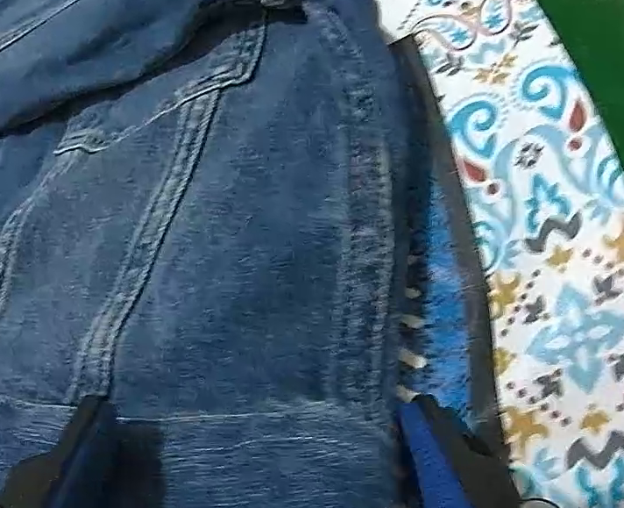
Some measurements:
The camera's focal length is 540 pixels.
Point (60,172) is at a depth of 20.4 centimeters.
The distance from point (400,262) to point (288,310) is 3.0 centimeters.
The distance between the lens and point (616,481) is 9.6 centimeters.
